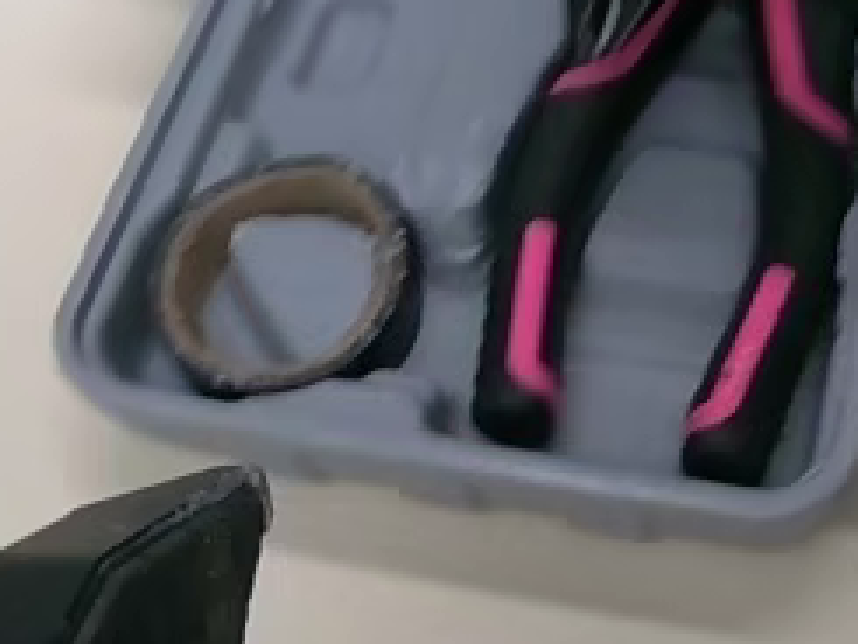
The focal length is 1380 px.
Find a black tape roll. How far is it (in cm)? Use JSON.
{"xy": [337, 190], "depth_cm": 21.9}
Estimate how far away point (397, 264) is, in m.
0.210
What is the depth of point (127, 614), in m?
0.074
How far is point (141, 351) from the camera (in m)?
0.211
